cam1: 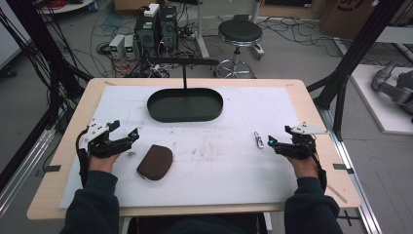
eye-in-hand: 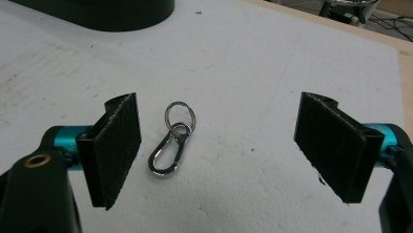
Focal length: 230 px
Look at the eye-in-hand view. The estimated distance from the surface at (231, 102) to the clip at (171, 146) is 73 millimetres.
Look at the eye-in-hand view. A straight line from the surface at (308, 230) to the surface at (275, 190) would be 31 millimetres long.
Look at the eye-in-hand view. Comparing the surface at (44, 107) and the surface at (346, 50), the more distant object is the surface at (346, 50).
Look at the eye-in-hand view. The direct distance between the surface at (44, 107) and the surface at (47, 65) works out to 61 millimetres.
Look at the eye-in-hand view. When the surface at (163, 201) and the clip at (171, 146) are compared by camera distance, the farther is the clip at (171, 146).
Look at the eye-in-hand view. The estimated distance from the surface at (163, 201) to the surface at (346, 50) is 287 millimetres.
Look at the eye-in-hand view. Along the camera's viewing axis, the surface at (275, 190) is 163 millimetres out.
